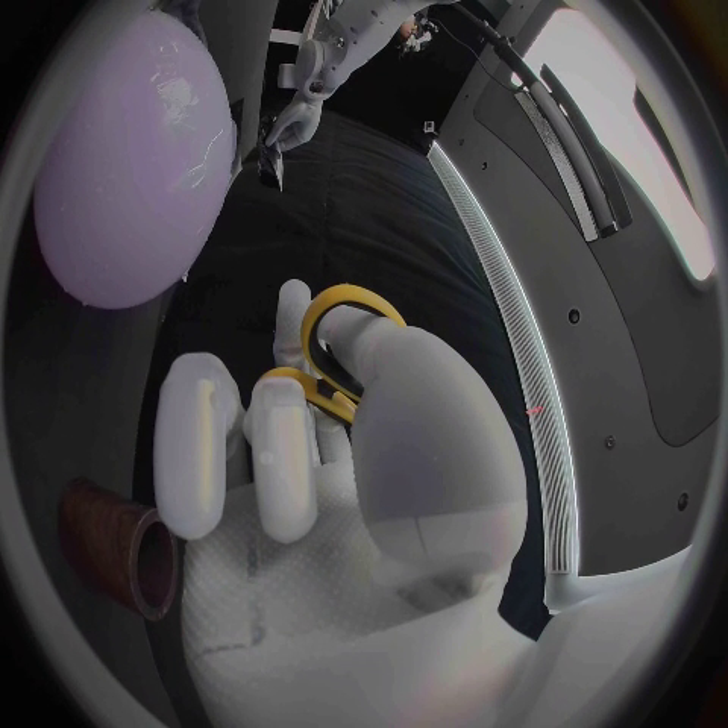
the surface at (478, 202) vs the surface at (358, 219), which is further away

The surface at (478, 202)

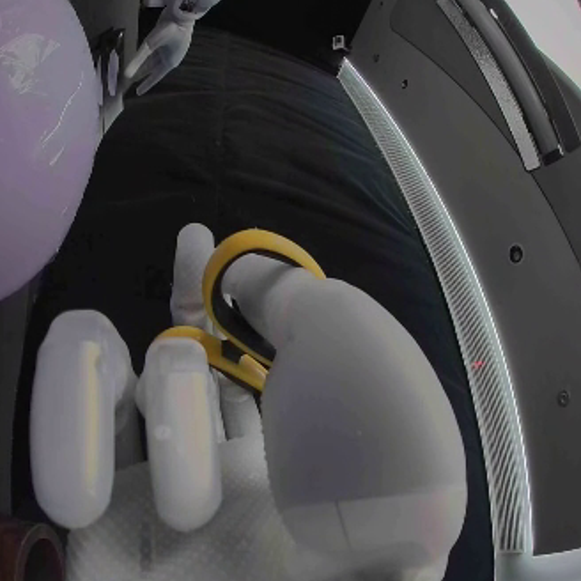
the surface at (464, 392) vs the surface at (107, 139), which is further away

The surface at (464, 392)

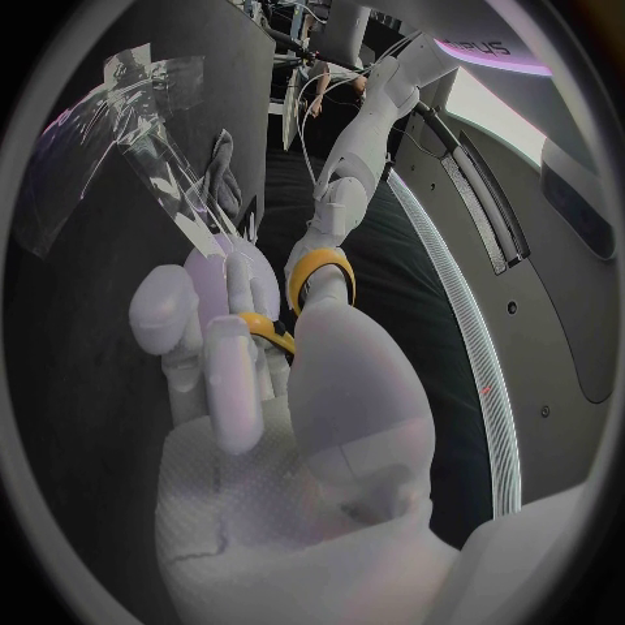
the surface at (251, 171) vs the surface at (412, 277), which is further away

The surface at (412, 277)

